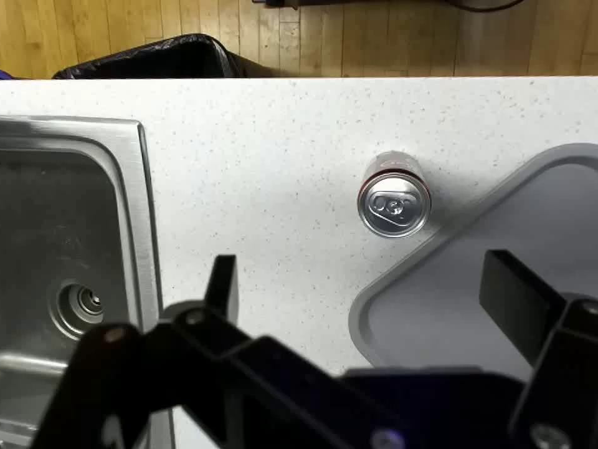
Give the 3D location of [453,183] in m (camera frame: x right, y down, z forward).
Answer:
(0.146, -0.039, 0.442)

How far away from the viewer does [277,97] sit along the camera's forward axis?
44.9 centimetres

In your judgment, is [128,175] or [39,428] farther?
[128,175]

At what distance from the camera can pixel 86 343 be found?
0.337 ft

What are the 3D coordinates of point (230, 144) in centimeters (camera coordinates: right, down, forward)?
(-7.1, -8.3, 47.1)

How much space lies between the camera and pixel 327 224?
474 millimetres

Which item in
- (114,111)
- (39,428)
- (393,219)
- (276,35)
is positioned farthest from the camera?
(276,35)

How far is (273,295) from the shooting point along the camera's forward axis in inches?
19.88

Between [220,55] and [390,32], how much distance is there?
61.2 cm

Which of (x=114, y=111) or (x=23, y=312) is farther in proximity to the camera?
(x=23, y=312)

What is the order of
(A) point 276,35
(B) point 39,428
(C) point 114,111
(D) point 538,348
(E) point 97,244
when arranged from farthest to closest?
(A) point 276,35 → (E) point 97,244 → (C) point 114,111 → (D) point 538,348 → (B) point 39,428

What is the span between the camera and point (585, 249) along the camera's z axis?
0.432 meters

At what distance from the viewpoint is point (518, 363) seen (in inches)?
18.61

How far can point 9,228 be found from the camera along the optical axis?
608 millimetres

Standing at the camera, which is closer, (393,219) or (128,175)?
(393,219)

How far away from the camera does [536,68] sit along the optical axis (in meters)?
1.220

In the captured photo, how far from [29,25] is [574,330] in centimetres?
175.5

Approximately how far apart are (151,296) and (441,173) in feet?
1.161

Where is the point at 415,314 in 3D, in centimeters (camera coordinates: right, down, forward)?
(11.9, 9.3, 47.9)

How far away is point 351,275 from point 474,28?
1.003 metres

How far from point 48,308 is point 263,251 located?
1.210ft

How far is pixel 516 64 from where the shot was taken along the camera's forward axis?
122.3cm

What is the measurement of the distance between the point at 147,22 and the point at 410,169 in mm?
1283
